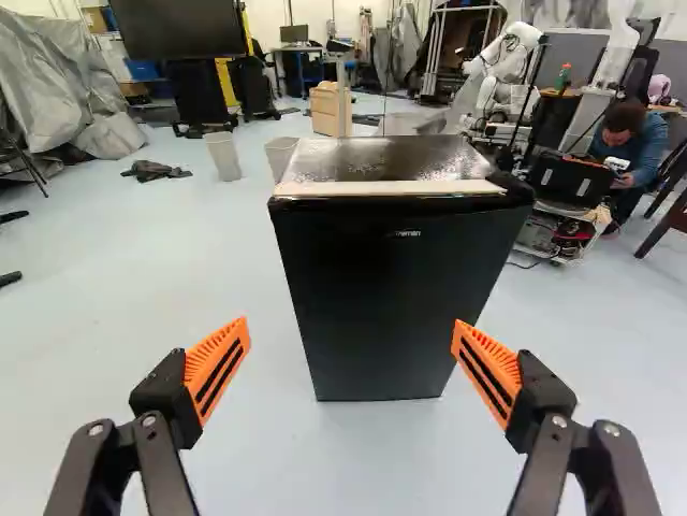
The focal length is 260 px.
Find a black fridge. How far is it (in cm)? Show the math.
Position in the image: (389, 285)
Edge pixels: (285, 270), (504, 265)
Apparent size = √((504 − 285)² + (270 − 265)²) = 219 px
Real size ≈ 45.8 cm
Distance from the camera = focal length × real size / apparent size = 260 × 45.8 / 219 = 54.4 cm
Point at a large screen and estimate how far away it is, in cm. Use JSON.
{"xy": [180, 26], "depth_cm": 288.2}
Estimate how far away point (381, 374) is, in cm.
82.7
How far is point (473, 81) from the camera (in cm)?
240.1
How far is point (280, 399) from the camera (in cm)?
95.8
